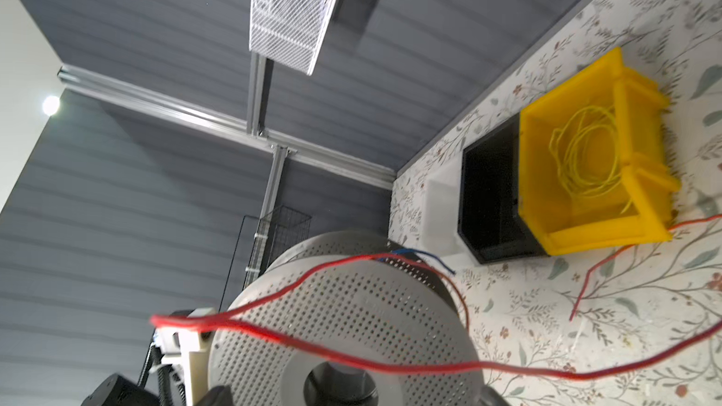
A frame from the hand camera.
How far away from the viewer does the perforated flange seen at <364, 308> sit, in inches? About 8.0 inches
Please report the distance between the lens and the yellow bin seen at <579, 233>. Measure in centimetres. About 34.7 centimetres
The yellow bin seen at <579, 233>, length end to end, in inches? About 7.2 inches
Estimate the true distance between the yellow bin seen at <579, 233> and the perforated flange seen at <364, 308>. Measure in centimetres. About 28.8 centimetres
